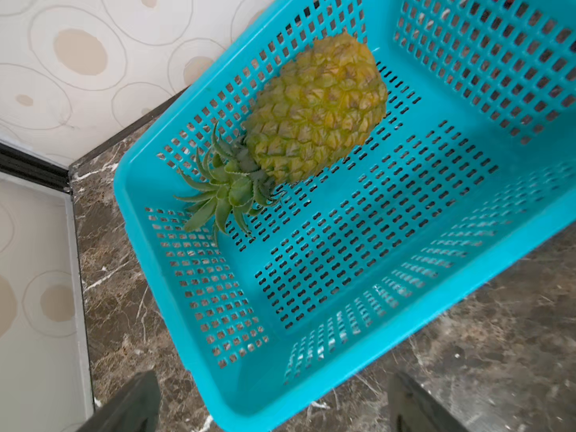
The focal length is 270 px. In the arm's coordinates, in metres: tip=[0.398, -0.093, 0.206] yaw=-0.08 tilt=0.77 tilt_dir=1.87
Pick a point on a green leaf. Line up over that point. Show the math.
Green leaf: pixel (201, 197)
Spot straight below the gripper: (322, 343)
Error right in the image ≈ -0.115 m
Error up in the image ≈ 0.125 m
Image right, in the arm's axes = (cos(yaw), sin(yaw)) = (cos(-0.08), sin(-0.08)) = (0.997, -0.080)
Image up, in the arm's axes = (-sin(yaw), cos(yaw)) = (0.080, 0.997)
Move = error right × image right + error up × image up = -0.115 × (0.997, -0.080) + 0.125 × (0.080, 0.997) = (-0.105, 0.134) m
Target = tip + move = (0.398, -0.093) + (-0.105, 0.134) = (0.293, 0.041) m
Distance to move = √((-0.105)² + 0.134²) = 0.170 m
Already lined up (within 0.02 m)? 0.170 ≥ 0.02, so no
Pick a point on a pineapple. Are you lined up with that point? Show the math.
Pineapple: pixel (319, 108)
Spot straight below the gripper: (322, 343)
Error right in the image ≈ 0.010 m
Error up in the image ≈ 0.173 m
Image right, in the arm's axes = (cos(yaw), sin(yaw)) = (cos(-0.08), sin(-0.08)) = (0.997, -0.080)
Image up, in the arm's axes = (-sin(yaw), cos(yaw)) = (0.080, 0.997)
Move = error right × image right + error up × image up = 0.010 × (0.997, -0.080) + 0.173 × (0.080, 0.997) = (0.024, 0.172) m
Target = tip + move = (0.398, -0.093) + (0.024, 0.172) = (0.422, 0.079) m
Distance to move = √(0.024² + 0.172²) = 0.174 m
Lined up (within 0.02 m)? 0.174 ≥ 0.02, so no
